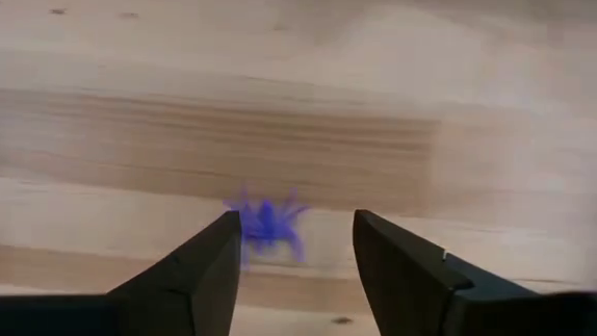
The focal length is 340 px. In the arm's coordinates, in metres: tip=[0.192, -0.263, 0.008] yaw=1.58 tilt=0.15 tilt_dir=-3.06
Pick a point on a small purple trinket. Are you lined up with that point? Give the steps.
Small purple trinket: pixel (266, 221)
Where the gripper would land: (299, 207)
Offset right in the picture ≈ -0.012 m
Offset up in the picture ≈ -0.006 m
Picture right, in the arm's axes = (cos(yaw), sin(yaw)) = (cos(1.58), sin(1.58)) = (-0.009, 1.000)
Picture up, in the arm's axes = (-sin(yaw), cos(yaw)) = (-1.000, -0.009)
Move = offset right × picture right + offset up × picture up = -0.012 × (-0.009, 1.000) + (-0.006) × (-1.000, -0.009) = (0.006, -0.012) m
New position = tip + move = (0.192, -0.263) + (0.006, -0.012) = (0.198, -0.275) m
Length of the move = √(0.006² + (-0.012)²) = 0.013 m
Lined up (within 0.02 m)? 0.013 < 0.02, so yes
